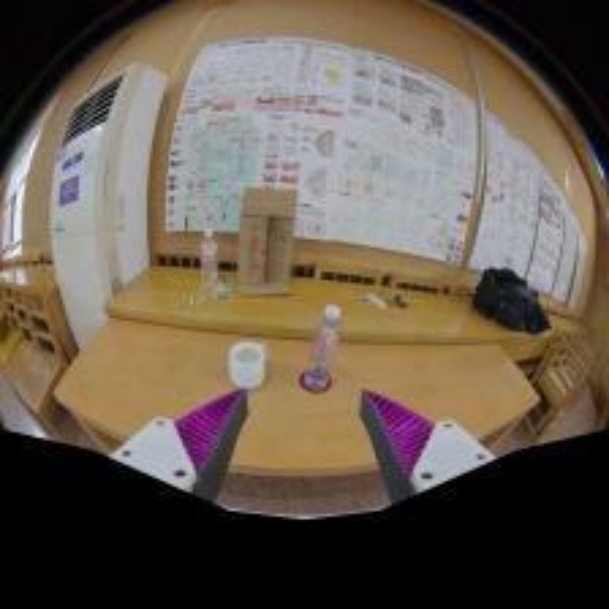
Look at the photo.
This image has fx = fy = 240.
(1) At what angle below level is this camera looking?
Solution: 28 degrees
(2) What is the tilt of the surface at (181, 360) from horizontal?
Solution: 0 degrees
